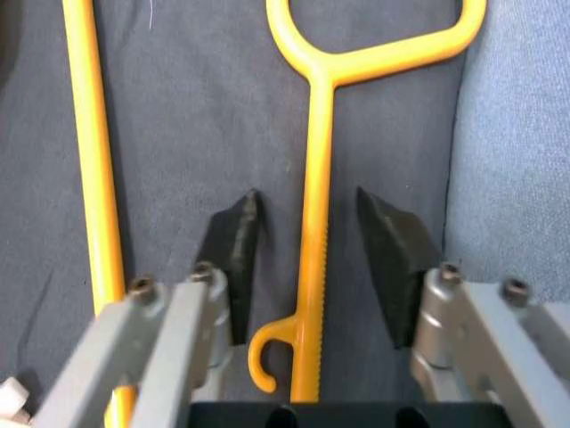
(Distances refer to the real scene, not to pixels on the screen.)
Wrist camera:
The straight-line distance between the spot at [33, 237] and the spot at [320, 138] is 6 in.
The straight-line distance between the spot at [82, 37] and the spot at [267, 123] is 4 in.
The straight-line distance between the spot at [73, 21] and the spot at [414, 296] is 7 in.
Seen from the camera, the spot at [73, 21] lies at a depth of 6 in.
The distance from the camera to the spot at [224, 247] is 4 in.
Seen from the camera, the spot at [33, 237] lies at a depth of 6 in.
